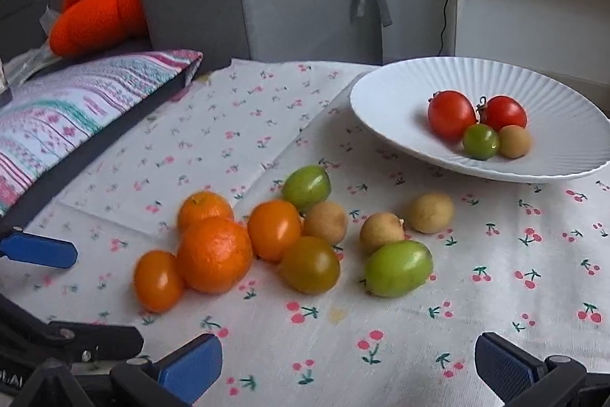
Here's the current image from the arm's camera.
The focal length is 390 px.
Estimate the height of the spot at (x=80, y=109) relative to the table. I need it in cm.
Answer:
about 5.0 cm
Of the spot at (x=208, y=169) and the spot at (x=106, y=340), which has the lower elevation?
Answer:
the spot at (x=208, y=169)
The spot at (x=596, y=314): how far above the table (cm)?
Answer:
about 0.0 cm
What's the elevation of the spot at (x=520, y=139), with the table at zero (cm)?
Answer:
about 2.6 cm
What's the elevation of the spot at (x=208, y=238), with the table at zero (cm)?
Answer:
about 3.5 cm
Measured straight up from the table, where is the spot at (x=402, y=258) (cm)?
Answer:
about 2.1 cm
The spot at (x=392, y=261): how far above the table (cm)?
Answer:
about 2.1 cm
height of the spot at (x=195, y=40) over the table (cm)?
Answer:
about 5.1 cm
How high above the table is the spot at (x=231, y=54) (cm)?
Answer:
about 2.6 cm
